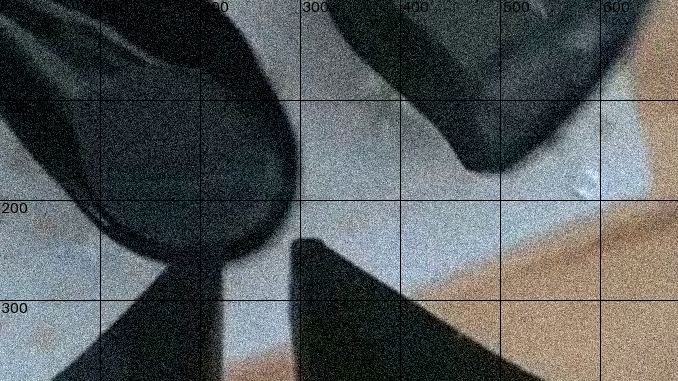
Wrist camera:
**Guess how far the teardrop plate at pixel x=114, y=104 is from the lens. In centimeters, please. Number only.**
14.9

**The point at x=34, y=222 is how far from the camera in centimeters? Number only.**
16.2

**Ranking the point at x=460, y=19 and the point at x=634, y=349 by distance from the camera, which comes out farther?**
point at x=634, y=349

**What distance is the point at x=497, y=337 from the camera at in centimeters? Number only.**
38.9

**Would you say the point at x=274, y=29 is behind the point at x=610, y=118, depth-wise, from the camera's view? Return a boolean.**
false

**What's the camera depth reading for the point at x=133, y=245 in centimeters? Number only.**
16.0

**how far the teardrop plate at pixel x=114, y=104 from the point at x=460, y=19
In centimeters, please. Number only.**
7.7

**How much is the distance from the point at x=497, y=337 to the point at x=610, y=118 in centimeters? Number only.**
18.4

